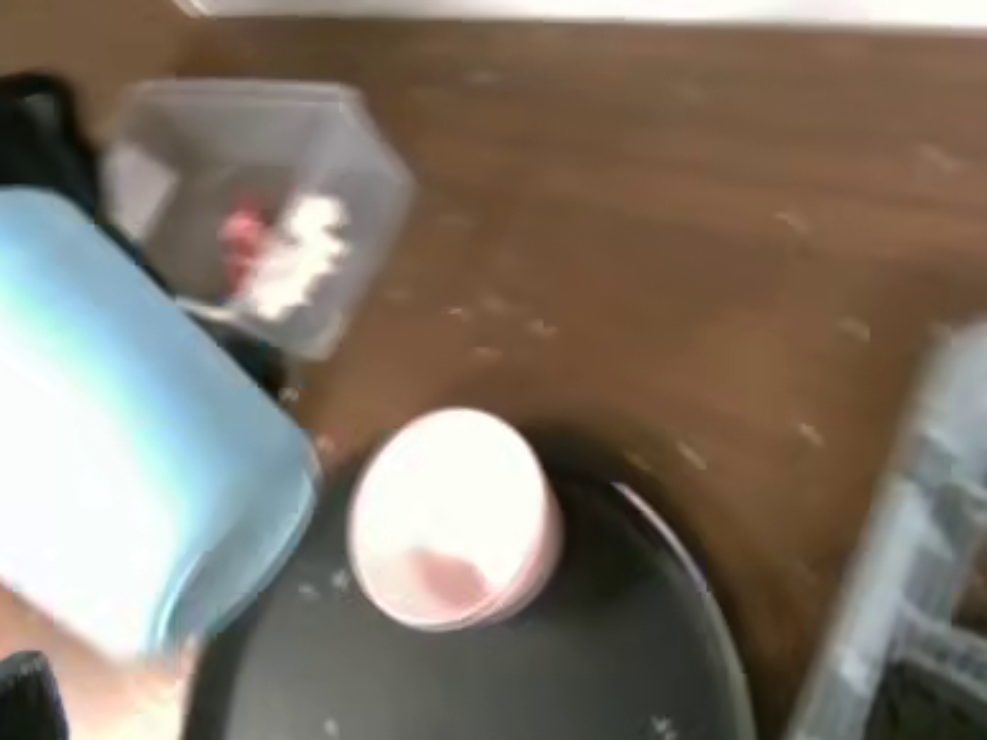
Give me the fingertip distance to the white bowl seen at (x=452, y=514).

40.1 cm

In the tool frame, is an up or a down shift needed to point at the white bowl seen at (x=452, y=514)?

down

